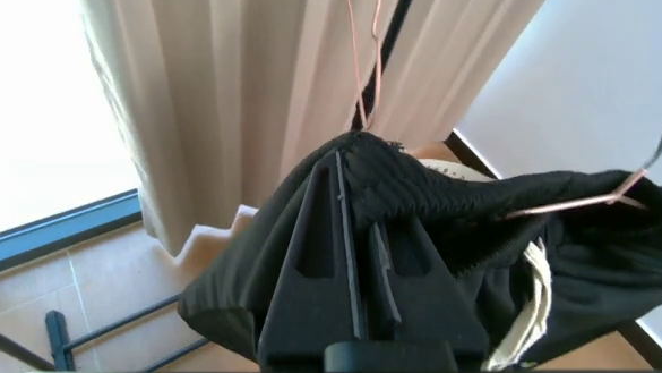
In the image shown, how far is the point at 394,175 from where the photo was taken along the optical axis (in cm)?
12.0

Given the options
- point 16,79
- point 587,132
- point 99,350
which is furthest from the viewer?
point 587,132

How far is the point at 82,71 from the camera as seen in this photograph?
891 mm

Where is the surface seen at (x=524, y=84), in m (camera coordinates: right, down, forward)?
(0.809, -0.426, 1.546)

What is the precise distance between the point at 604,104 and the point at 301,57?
1206 millimetres

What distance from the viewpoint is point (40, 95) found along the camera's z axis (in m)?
0.900

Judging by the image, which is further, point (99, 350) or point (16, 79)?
point (99, 350)

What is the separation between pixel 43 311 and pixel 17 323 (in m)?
0.067

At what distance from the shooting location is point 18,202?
112.9cm

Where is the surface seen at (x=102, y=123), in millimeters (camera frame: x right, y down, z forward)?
(-651, -181, 1028)

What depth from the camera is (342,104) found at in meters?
1.018

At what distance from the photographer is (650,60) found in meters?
1.234

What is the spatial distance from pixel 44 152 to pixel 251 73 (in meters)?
0.680

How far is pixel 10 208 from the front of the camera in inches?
44.43

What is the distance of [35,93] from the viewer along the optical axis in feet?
2.922

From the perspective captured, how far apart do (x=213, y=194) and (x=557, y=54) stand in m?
1.366

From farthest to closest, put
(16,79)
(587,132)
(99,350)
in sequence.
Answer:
(587,132), (99,350), (16,79)

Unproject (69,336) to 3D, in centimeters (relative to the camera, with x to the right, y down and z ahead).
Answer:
(-78.4, 44.9, 108.3)

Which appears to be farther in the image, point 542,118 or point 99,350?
point 542,118

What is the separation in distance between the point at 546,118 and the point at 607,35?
35.9 cm

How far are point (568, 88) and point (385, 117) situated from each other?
31.17 inches

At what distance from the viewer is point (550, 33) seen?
139.5cm
